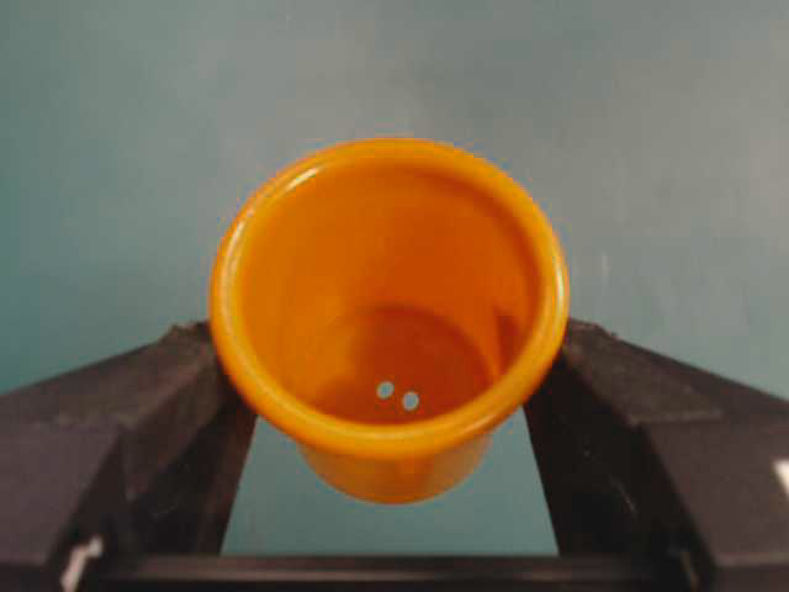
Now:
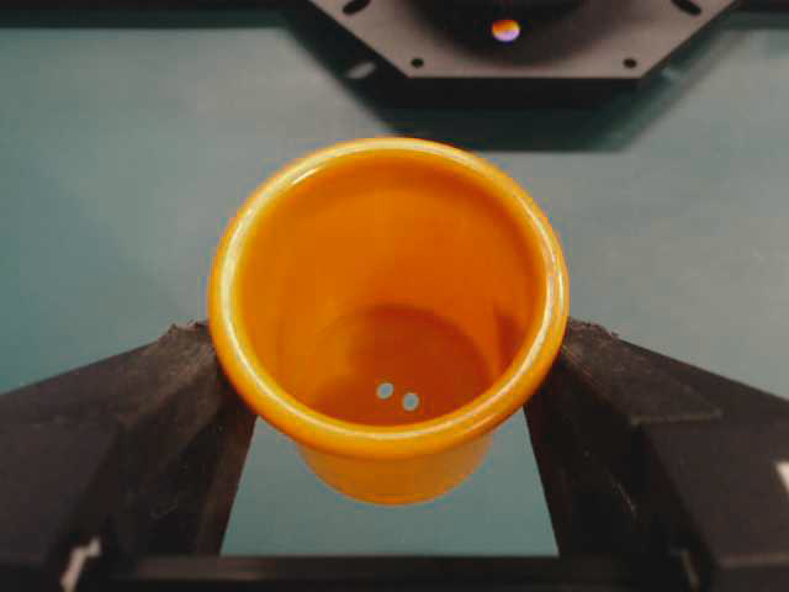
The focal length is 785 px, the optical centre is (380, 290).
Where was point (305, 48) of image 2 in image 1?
out of view
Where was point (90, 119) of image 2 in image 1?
out of view
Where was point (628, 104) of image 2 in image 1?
out of view
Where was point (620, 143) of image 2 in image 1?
out of view
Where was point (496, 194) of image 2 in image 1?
moved
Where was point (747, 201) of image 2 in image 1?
[686, 30]
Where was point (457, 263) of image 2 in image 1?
moved
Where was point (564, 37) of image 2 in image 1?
out of view
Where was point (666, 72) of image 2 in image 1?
out of view
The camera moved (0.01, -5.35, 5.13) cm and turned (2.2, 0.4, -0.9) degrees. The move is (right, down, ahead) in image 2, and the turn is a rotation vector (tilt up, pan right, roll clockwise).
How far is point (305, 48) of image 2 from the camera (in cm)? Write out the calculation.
Same point in image 1: out of view, so can't triangulate
Estimated depth ≈ 27.6 cm
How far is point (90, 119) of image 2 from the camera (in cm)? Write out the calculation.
Same point in image 1: out of view, so can't triangulate
Estimated depth ≈ 26.2 cm
